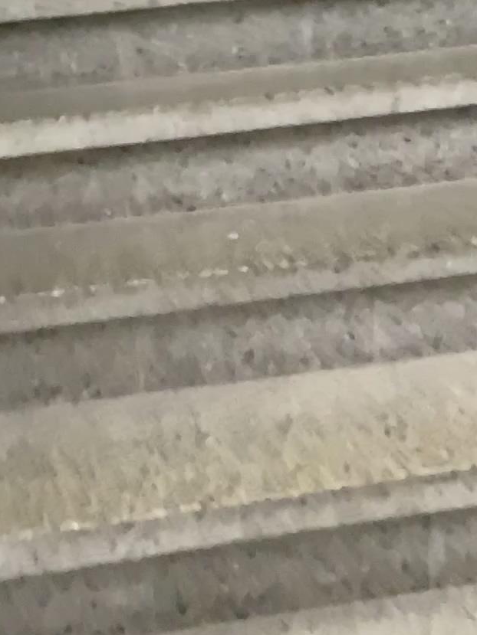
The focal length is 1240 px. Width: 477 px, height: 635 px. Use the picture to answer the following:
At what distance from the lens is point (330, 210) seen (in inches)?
65.6

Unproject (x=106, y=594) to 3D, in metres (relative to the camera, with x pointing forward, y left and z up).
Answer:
(1.32, 0.14, -0.29)

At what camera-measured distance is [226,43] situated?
202cm

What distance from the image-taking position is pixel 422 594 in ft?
4.41

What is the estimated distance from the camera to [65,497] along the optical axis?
134 cm

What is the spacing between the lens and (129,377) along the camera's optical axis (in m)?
1.57

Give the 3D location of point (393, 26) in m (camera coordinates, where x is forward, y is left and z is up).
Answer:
(2.02, -0.25, 0.48)

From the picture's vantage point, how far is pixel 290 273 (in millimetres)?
1545

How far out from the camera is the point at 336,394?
1.52 metres

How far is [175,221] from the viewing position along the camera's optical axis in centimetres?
175

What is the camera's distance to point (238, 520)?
1.28m
